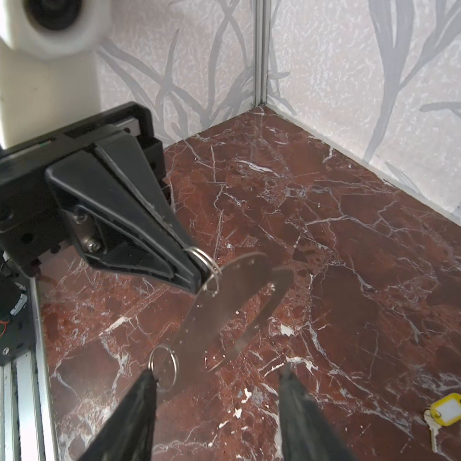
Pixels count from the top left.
Prompt: Which way should the camera pan to bring the key at pixel (434, 426) to the centre of the view, left or right?
Response: Right

Prompt: If someone wants the gripper to back off from the key at pixel (434, 426), which way, left or right, should they move it in the camera's view?
Response: Left

Prompt: Would tapping the yellow tag at pixel (452, 408) from the right move it closer to the middle of the image?
Response: Yes

